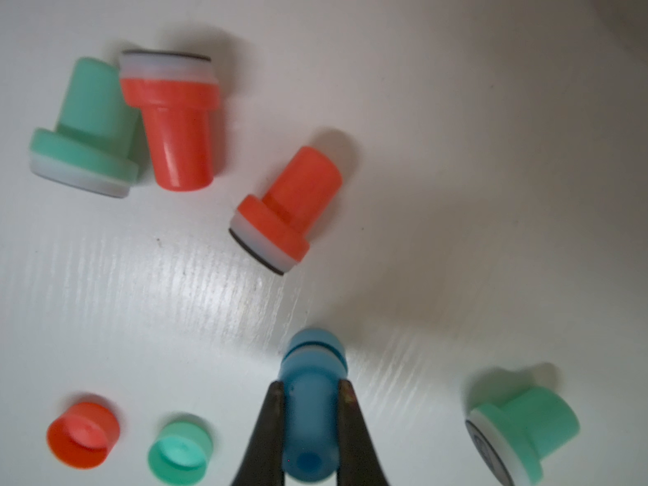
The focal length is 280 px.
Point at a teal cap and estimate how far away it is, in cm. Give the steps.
Position in the image: (79, 155)
Edge pixels: (75, 186), (112, 66)
Apparent span = sqrt((112 - 75)^2 + (186 - 66)^2) = 126 px
Actual span ≈ 3.3 cm
Depth = focal length * actual span / apparent span = 280 * 3.3 / 126 = 7.3 cm
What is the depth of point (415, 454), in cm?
12.5
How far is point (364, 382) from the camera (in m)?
0.12
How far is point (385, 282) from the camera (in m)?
0.11
